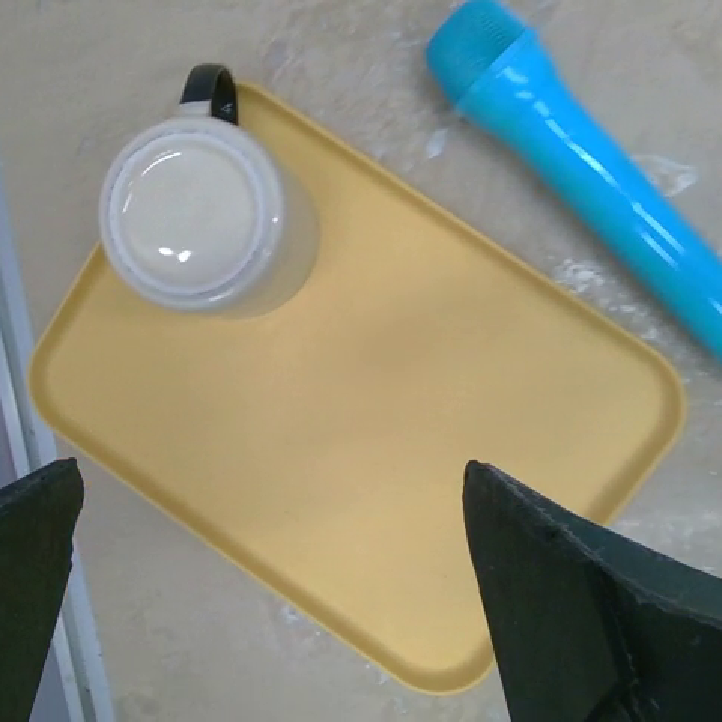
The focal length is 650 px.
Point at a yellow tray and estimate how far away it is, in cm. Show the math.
Location: (294, 424)
Edges: (232, 559), (469, 227)
Span in the image = sqrt((469 - 232)**2 + (559 - 227)**2) = 408 px
Real span ~ 22.5 cm
Depth = focal length * real span / span in the image = 650 * 22.5 / 408 = 35.8 cm
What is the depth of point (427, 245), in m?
0.339
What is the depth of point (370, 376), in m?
0.350
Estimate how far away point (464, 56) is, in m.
0.289
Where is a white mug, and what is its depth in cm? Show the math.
Location: (209, 221)
Edges: (113, 267), (274, 162)
Span in the image = sqrt((274 - 113)**2 + (267 - 162)**2) = 192 px
Real span ~ 8.2 cm
Depth = focal length * real span / span in the image = 650 * 8.2 / 192 = 27.8 cm
